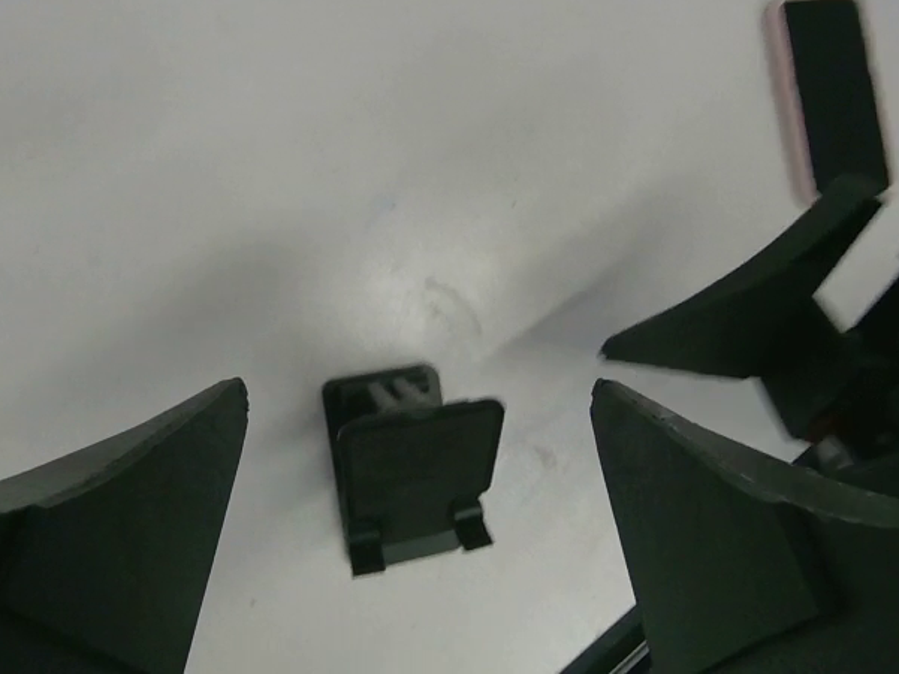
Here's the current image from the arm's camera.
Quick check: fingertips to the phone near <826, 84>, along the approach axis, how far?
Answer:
around 316 mm
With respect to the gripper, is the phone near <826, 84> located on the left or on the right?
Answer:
right
